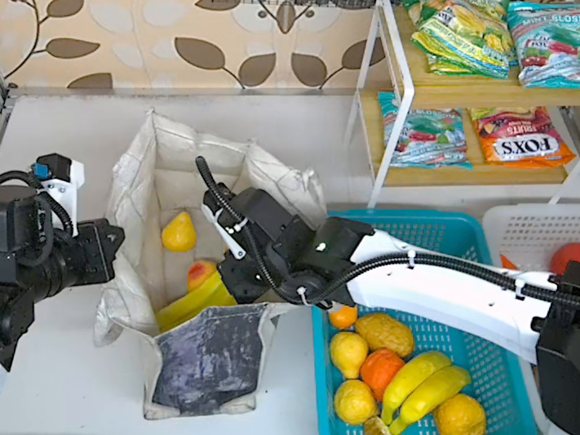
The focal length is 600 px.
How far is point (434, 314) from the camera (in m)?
0.542
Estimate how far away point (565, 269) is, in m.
0.493
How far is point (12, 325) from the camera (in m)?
0.505
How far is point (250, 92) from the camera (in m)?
1.279
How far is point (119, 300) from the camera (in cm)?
69.4
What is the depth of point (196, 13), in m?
1.116
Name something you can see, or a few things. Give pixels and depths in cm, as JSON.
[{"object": "yellow green candy bag", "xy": [466, 19], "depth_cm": 76.6}, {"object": "green red candy bag", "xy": [429, 139], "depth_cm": 90.1}, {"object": "teal candy bag", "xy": [561, 46], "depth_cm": 76.7}, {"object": "yellow banana bunch front", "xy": [421, 384], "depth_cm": 78.7}, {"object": "orange persimmon", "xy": [378, 370], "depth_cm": 81.5}, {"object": "yellow pear", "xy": [347, 349], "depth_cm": 84.6}]
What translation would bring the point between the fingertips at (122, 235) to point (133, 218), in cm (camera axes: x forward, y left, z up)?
4.4, -0.5, 1.6
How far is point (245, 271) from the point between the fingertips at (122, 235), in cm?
15.9
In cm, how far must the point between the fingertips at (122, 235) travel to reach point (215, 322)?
16.0
